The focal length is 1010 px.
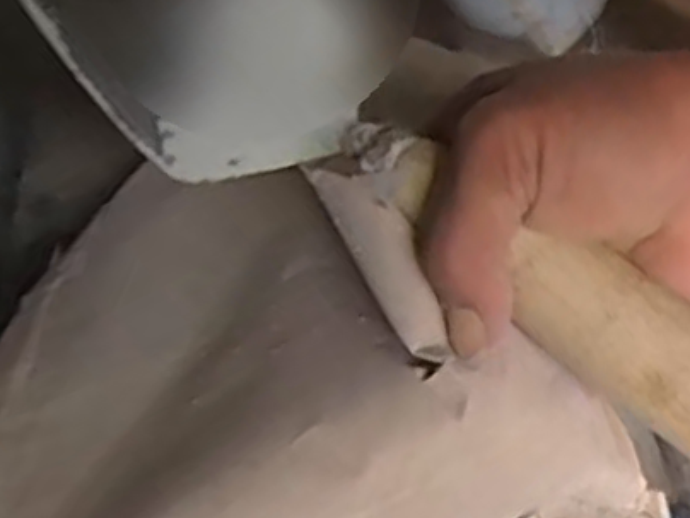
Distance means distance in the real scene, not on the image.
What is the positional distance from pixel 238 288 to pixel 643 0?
3.478 feet

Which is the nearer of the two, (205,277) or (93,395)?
(93,395)

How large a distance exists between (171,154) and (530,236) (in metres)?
0.123

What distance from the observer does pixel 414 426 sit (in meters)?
0.269

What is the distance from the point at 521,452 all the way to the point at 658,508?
0.071m

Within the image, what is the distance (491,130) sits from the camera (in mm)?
251

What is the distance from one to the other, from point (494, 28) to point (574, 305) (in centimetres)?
91.7

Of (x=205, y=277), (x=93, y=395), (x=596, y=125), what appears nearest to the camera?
(x=596, y=125)

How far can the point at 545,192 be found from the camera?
0.817ft

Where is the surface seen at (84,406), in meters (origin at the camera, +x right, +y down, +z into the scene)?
(-0.085, 0.048, 0.347)

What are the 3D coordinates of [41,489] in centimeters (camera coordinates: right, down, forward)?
(-9.0, 6.9, 32.0)

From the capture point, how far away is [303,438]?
0.276 metres

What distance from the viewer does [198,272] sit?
0.396 m

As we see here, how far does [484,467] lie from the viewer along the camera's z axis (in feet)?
0.907

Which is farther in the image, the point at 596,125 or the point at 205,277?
the point at 205,277

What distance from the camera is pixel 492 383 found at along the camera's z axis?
10.69 inches

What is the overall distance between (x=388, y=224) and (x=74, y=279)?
18.4 centimetres

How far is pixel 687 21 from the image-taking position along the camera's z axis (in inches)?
50.89

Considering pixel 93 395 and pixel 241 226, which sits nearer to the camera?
pixel 93 395

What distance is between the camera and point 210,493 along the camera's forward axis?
279 mm

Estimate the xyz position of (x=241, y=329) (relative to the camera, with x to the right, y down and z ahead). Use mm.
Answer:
(-33, 23, 340)

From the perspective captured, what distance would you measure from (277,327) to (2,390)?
0.104m

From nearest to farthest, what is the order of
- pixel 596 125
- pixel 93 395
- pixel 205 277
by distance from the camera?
1. pixel 596 125
2. pixel 93 395
3. pixel 205 277
